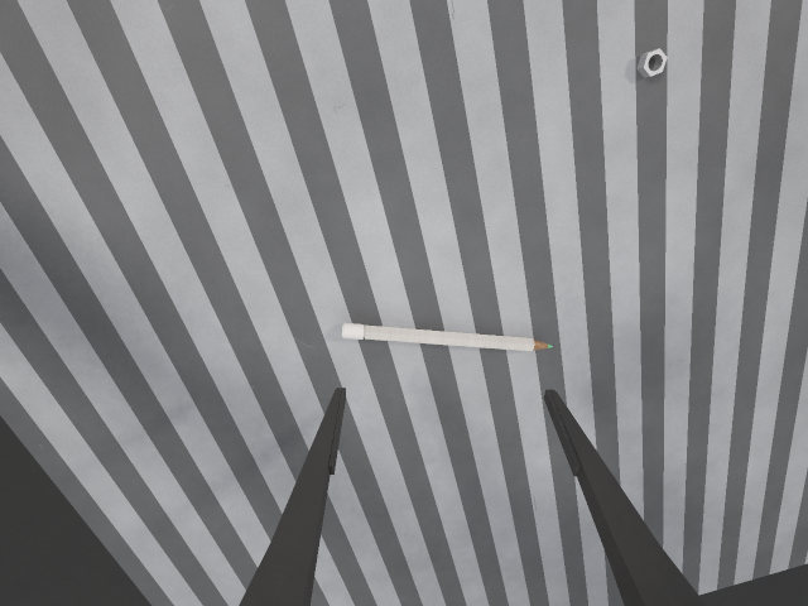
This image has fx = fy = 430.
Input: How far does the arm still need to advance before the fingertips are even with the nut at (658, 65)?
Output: about 3.7 inches
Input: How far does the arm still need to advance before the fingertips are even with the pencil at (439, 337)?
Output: about 2.3 inches
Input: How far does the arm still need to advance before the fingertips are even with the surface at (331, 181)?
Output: about 2.9 inches
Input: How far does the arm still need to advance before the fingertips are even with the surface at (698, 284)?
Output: about 3.4 inches
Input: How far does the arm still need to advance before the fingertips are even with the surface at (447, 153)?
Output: about 3.2 inches
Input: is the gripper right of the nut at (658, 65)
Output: no
